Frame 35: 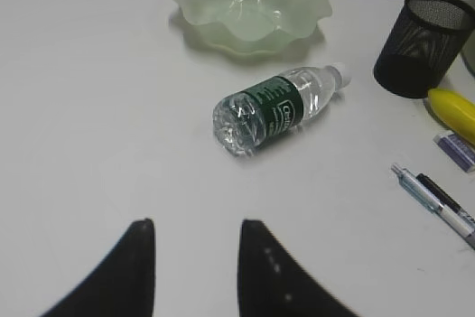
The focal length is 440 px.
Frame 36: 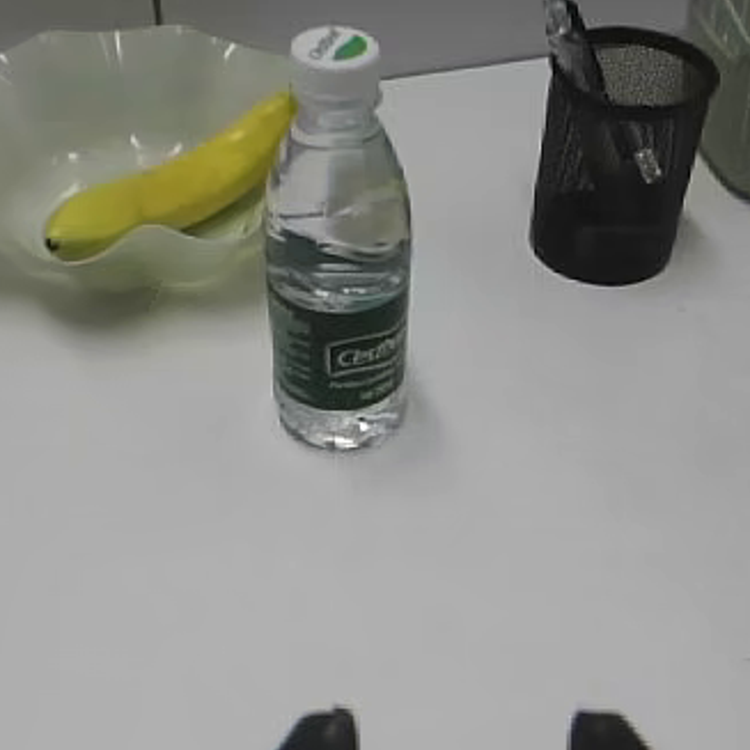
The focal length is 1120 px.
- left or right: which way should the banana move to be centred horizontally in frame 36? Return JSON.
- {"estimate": "right"}
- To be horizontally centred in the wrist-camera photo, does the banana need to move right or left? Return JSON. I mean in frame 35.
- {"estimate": "left"}
